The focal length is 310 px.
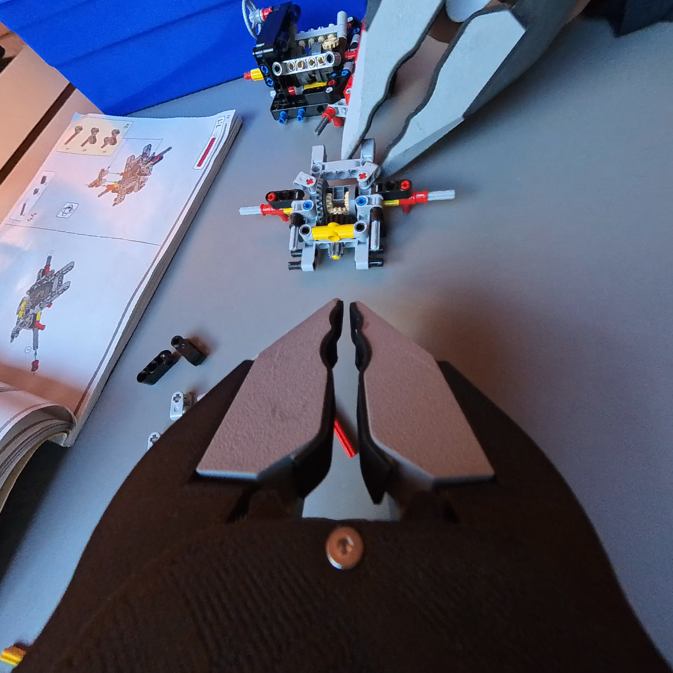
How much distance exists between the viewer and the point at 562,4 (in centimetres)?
13.4

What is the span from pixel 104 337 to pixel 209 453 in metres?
0.189

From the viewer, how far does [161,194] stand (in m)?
0.248

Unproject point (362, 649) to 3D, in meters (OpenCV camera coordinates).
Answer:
(0.004, 0.041, 0.041)

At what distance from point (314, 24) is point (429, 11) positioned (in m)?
0.163

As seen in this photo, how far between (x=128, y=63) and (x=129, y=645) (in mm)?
391

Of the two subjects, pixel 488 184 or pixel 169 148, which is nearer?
pixel 488 184

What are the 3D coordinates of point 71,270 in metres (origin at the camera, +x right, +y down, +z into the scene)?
(-0.198, -0.050, 0.240)

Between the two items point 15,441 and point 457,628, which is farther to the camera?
point 15,441

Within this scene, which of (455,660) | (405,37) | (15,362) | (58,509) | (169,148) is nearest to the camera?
(455,660)

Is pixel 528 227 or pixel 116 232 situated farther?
pixel 116 232

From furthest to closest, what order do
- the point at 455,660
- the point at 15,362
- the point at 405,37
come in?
1. the point at 15,362
2. the point at 405,37
3. the point at 455,660

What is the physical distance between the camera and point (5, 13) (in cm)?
23.3

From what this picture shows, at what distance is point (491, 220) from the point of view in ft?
0.577

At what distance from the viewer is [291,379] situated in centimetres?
8.9

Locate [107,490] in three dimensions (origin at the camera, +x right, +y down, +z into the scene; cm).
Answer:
(-12.5, 8.4, 17.7)

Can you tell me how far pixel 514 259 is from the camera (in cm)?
16.4

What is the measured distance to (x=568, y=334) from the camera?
0.475 ft

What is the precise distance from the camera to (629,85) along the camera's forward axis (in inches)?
7.21

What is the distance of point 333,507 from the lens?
14.5 centimetres

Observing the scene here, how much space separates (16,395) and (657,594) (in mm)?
311

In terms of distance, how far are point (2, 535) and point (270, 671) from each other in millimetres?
238

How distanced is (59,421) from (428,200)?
0.255 meters
